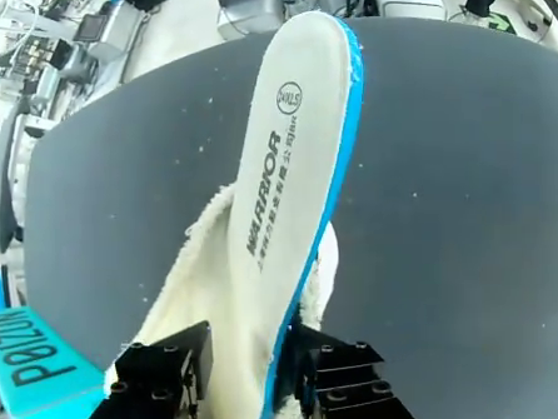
1. How far from the camera would you say the spot at 96,69 is? Answer in centimetres. Number only.
150.4
2. Where along the depth axis is the spot at 393,165, counting from the camera? Answer in centimetres. Number only.
15.0
3. distance from camera to the spot at 144,245? Answer in centimetres. Number only.
21.8
4. From this vantage point, how far off is the spot at 63,395? Answer in centimetres. Number only.
16.8
5. is the spot at 253,201 closer than 20 centimetres to the camera
True or false?
True.
6. What's the range from the camera to the spot at 71,417? Answer in centimetres. Number only.
16.3
7. how far the spot at 144,245 from the spot at 289,297
Answer in centimetres. Number only.
18.2
8. Are the camera and the spot at 289,297 separated by more than 5.5 centimetres? True or false?
True.
